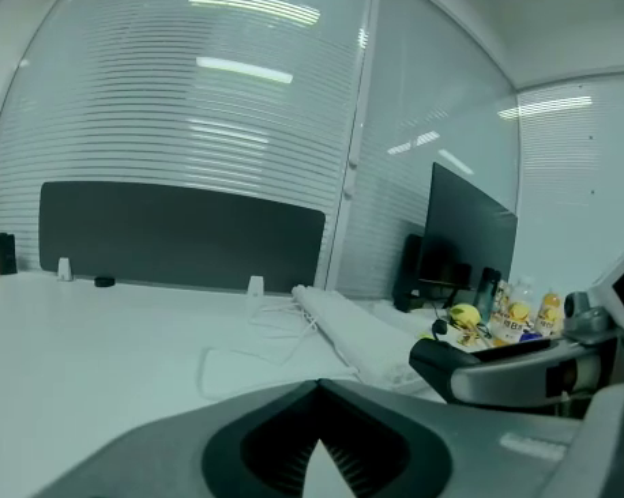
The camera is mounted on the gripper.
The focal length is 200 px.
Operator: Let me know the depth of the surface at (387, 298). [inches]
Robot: 28 inches from the camera.
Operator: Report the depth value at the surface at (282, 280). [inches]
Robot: It's about 21 inches away.
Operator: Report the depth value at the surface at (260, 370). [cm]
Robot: Approximately 24 centimetres.
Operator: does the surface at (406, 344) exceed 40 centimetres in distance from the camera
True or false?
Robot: False
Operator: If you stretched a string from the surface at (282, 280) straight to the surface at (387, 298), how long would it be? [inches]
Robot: Best guess: 16 inches.
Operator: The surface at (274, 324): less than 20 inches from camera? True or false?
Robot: True
